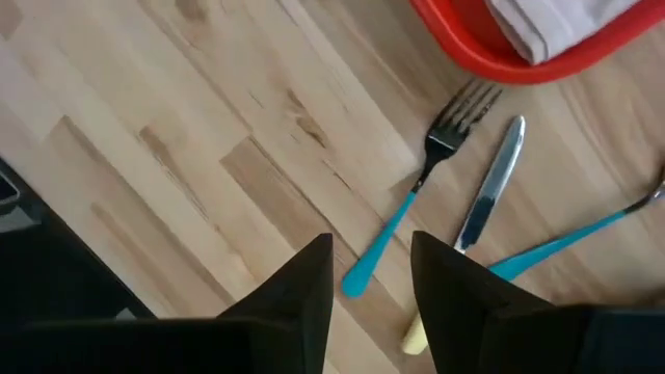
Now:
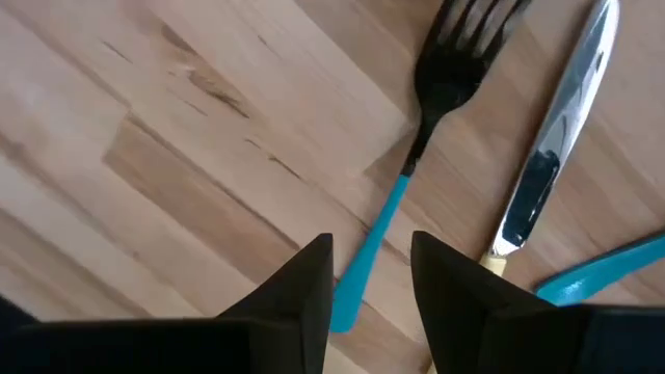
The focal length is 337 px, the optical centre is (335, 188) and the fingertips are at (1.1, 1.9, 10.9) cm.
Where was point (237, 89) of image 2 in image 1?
[323, 131]
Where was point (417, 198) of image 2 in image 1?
[416, 209]
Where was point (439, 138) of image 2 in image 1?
[434, 175]
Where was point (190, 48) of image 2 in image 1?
[302, 105]
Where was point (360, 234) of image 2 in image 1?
[378, 228]
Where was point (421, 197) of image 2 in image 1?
[419, 208]
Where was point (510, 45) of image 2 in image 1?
[474, 133]
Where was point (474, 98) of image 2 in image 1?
[454, 155]
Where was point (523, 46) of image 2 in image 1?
[481, 134]
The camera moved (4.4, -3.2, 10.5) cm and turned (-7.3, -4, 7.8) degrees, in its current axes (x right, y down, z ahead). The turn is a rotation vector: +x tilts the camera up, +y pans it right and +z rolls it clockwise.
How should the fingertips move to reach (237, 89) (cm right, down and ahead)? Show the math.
Same point in image 1: (323, 131)
Lens distortion: small
With the camera's turn undone = (323, 131) rotated by (7.3, 4, -7.8) degrees = (336, 86)
Disparity in x = 336 - 237 = 99 px
Pixels from centre = 336 - 335 = 1 px
Depth = (focal length * move right - pixels from centre * move ahead) / disparity = (337 * 4.4 - 1 * 10.5) / 99 = (1482.8 - 10.5) / 99 = 1472.3 / 99 = 14.9 cm
Right of the camera = (x - centre x) * depth / focal length = (237 - 335) * 14.9 / 337 = -4.3 cm
Down from the camera = (y - centre y) * depth / focal length = (89 - 188) * 14.9 / 337 = -4.4 cm
From the fingertips = (right, down, depth) - fingertips = (-4.3, -4.4, 14.9) - (1.1, 1.9, 10.9) = (-5.4, -6.3, 4.0) cm
Between the fingers? no
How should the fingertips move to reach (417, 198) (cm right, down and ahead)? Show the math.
Same point in image 1: (416, 209)
Lens distortion: small
With the camera's turn undone = (416, 209) rotated by (7.3, 4, -7.8) degrees = (441, 153)
Disparity in y = 153 - 198 = -45 px
Pixels from centre = 153 - 188 = -35 px
Depth = (focal length * move down - pixels from centre * move ahead) / disparity = (337 * (-3.2) - (-35) * 10.5) / (-45) = (-1078.4 - (-367.5)) / (-45) = -710.9 / (-45) = 15.8 cm
Right of the camera = (x - centre x) * depth / focal length = (417 - 335) * 15.8 / 337 = 3.8 cm
Down from the camera = (y - centre y) * depth / focal length = (198 - 188) * 15.8 / 337 = 0.5 cm
From the fingertips = (right, down, depth) - fingertips = (3.8, 0.5, 15.8) - (1.1, 1.9, 10.9) = (2.7, -1.4, 4.9) cm
Between the fingers? no
